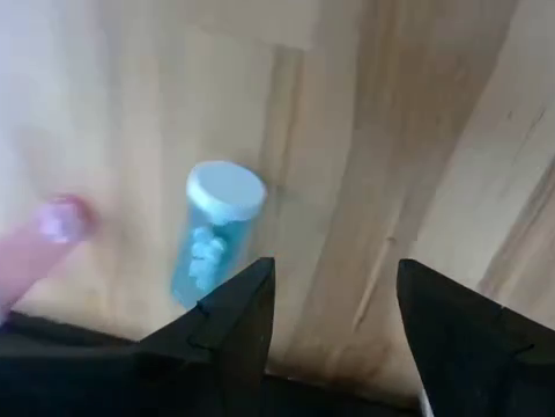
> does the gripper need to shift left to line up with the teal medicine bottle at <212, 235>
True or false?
True.
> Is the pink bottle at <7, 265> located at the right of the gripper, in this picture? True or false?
False.
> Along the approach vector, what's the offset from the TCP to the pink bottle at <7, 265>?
Estimated 2.2 centimeters.
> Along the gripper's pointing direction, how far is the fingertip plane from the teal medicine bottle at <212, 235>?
About 3.9 centimeters, forward only.
